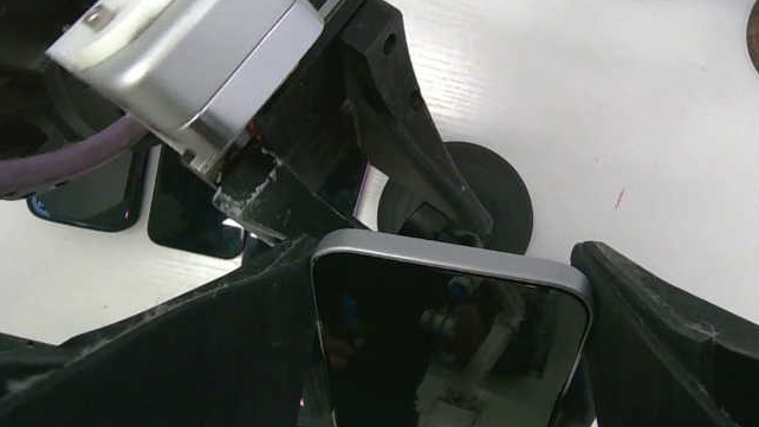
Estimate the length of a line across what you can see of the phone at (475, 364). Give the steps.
Actual size ≈ 6.5 cm
Endpoints: (321, 340), (570, 379)
Apparent size = √((570 − 321)² + (379 − 340)²) = 252 px
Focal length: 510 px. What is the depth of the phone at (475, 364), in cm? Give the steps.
Depth = focal length × actual size / apparent size = 510 × 6.5 / 252 = 13.2 cm
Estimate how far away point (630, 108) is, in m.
0.379
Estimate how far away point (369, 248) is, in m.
0.120
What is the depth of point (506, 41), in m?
0.373
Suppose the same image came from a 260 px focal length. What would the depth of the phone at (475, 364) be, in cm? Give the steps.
Depth = focal length × actual size / apparent size = 260 × 6.5 / 252 = 6.7 cm
